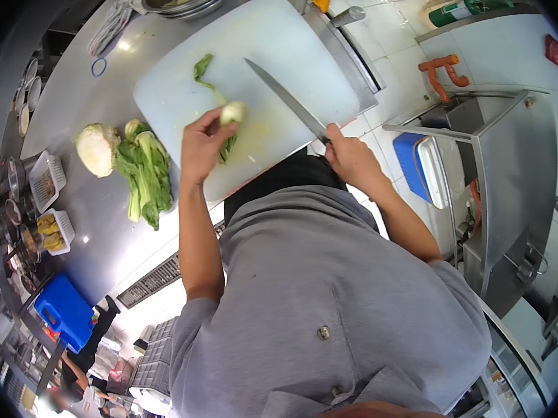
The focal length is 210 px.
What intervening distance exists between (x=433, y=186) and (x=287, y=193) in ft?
3.529

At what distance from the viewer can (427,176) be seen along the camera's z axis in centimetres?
100.1

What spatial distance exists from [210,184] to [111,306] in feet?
8.272

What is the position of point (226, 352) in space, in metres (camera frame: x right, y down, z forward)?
(-0.054, 0.146, 0.177)

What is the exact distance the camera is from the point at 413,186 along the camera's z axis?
1298 mm

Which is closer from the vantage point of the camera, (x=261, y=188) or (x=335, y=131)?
(x=335, y=131)

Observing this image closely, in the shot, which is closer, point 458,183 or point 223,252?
point 223,252

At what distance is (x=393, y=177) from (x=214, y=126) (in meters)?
1.375

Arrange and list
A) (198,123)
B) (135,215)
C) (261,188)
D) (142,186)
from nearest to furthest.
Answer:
(198,123), (142,186), (135,215), (261,188)

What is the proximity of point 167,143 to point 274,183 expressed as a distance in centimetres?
29.1

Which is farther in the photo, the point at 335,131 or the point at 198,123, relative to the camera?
the point at 335,131

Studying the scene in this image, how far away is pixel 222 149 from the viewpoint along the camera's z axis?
37.9 cm

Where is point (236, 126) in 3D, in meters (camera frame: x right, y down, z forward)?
(-0.069, -0.134, 0.327)

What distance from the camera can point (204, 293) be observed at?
0.346 m

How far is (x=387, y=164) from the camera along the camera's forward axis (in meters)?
1.331

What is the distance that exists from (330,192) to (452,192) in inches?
46.34

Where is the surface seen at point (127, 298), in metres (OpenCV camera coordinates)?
(-1.674, 0.965, 1.763)

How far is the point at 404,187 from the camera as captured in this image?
4.545ft

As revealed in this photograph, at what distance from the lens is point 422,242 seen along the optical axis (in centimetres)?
32.4

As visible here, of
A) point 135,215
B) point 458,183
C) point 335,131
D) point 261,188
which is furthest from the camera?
point 458,183

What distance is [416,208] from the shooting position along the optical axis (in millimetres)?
1496

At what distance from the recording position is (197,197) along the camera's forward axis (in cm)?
33.2

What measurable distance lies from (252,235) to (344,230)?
0.147 m
